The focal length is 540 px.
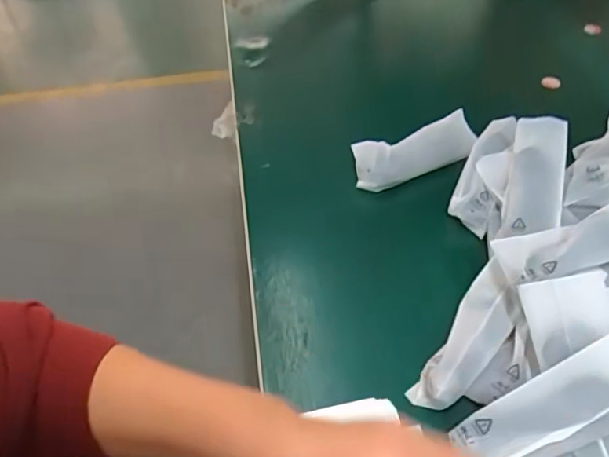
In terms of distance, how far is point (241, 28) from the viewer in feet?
2.528

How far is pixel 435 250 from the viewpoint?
60.4cm

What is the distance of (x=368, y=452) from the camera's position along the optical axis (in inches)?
10.16

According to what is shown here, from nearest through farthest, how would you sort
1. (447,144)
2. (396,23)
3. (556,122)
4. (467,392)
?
1. (467,392)
2. (556,122)
3. (447,144)
4. (396,23)

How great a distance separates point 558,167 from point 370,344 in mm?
327

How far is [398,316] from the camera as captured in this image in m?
0.664

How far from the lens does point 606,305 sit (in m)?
0.377

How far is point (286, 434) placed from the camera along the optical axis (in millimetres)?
283

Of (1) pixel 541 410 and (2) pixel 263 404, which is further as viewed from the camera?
(1) pixel 541 410

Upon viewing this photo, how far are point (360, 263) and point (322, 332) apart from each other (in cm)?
13.4

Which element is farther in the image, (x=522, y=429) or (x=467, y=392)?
(x=467, y=392)

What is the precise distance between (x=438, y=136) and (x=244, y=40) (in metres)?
0.355

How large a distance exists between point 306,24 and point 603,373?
675mm

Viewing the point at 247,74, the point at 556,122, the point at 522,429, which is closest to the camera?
the point at 522,429

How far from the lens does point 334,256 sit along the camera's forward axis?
66.1 cm

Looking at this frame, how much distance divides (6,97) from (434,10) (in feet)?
5.696

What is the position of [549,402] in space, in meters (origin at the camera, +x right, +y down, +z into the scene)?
(0.162, 0.115, 0.349)

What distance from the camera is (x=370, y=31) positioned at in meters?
0.971

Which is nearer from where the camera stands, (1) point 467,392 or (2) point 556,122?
(1) point 467,392

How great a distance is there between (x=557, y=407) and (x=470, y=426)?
0.058 meters

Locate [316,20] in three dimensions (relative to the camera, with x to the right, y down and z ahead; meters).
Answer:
(0.020, -0.334, 0.863)

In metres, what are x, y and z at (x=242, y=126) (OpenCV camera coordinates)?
(-0.072, -0.121, 0.637)

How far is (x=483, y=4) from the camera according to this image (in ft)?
3.459
